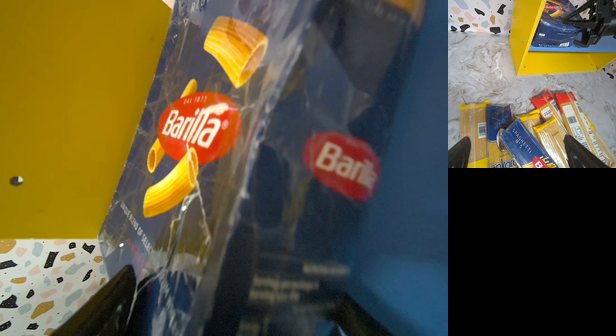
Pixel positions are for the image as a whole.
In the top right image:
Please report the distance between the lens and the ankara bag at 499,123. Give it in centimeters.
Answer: 26.9 cm
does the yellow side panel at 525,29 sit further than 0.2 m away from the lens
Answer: Yes
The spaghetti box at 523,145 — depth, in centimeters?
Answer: 23.9 cm
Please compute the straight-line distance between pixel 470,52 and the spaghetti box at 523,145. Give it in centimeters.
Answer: 39.8 cm
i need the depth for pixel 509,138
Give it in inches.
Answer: 9.2 in
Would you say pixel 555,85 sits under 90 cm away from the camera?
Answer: Yes
